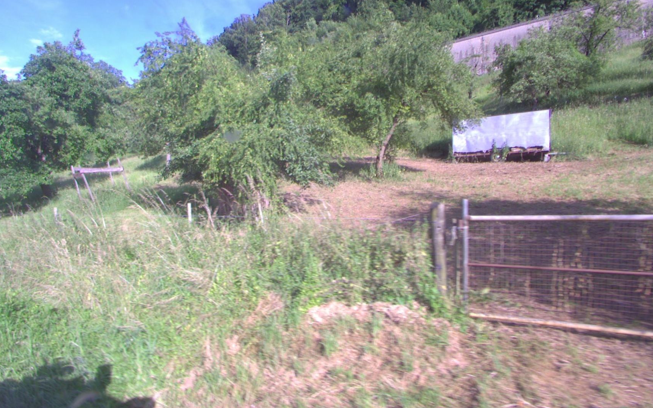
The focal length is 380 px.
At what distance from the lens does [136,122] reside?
1134 centimetres

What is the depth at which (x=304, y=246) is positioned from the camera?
16.8 ft

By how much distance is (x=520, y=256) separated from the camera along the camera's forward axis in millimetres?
6922

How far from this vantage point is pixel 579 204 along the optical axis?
36.2 feet

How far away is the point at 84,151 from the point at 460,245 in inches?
783

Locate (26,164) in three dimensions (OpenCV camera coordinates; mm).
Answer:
(-14818, -1847, 18416)

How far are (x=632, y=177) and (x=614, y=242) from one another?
8295 mm

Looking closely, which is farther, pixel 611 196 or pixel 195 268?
pixel 611 196

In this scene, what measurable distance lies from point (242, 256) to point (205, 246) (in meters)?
0.72

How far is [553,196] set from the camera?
484 inches

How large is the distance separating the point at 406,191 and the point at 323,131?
5378mm

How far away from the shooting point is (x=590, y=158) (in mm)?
18853

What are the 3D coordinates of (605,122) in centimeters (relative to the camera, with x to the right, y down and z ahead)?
(1648, -460, 2243)

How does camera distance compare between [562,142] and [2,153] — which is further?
[562,142]

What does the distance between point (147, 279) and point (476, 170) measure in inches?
646

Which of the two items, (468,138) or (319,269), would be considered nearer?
(319,269)

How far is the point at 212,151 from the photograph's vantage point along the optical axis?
866 centimetres

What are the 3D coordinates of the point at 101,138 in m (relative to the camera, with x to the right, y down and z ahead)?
(-13.13, -3.69, 21.81)

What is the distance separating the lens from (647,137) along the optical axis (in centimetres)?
1960

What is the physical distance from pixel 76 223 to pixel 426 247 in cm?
762

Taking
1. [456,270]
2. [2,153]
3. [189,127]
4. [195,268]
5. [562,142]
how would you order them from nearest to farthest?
1. [195,268]
2. [456,270]
3. [189,127]
4. [2,153]
5. [562,142]

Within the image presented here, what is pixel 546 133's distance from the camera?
19360mm

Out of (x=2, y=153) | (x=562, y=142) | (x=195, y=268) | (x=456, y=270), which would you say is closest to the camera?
(x=195, y=268)
